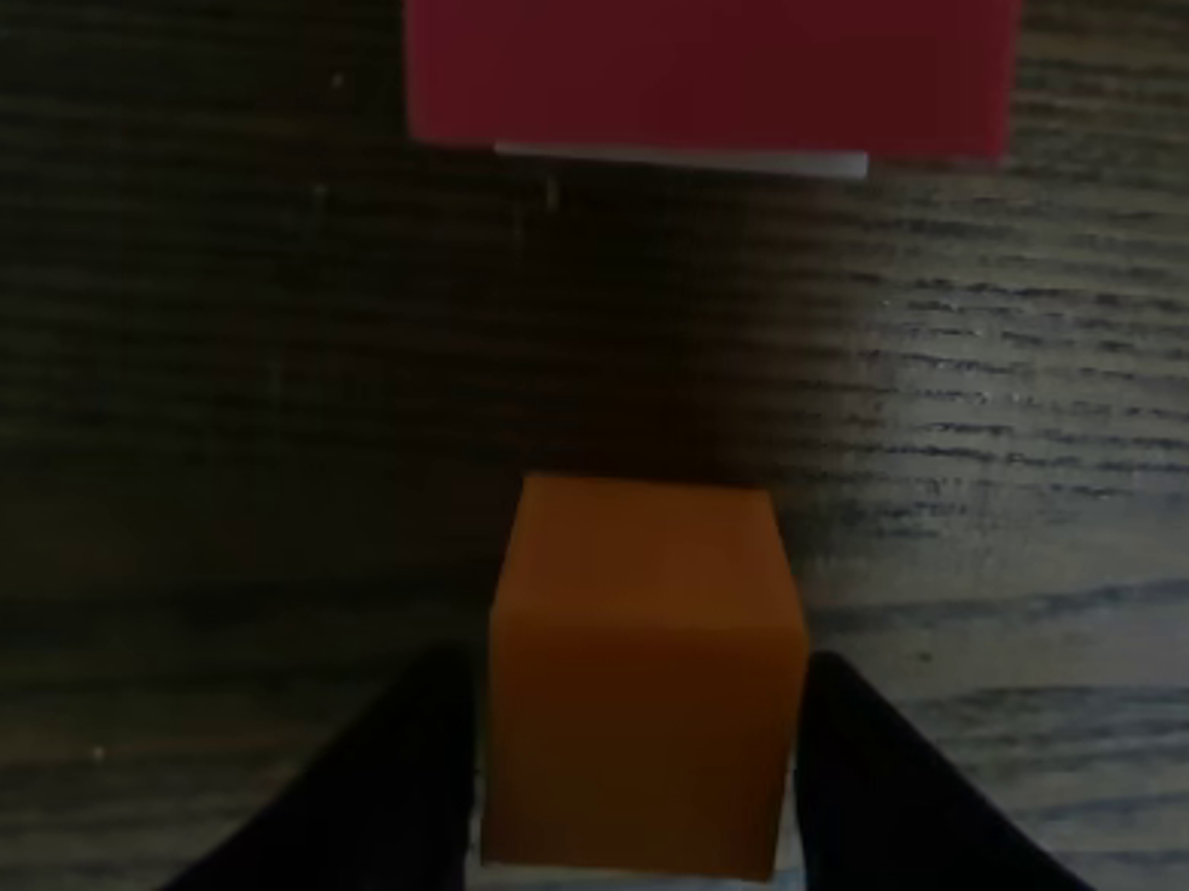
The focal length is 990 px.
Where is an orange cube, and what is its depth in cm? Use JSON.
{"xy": [649, 630], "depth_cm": 7.9}
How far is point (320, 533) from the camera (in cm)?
10.4
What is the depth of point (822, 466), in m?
0.102
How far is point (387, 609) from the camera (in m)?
0.107
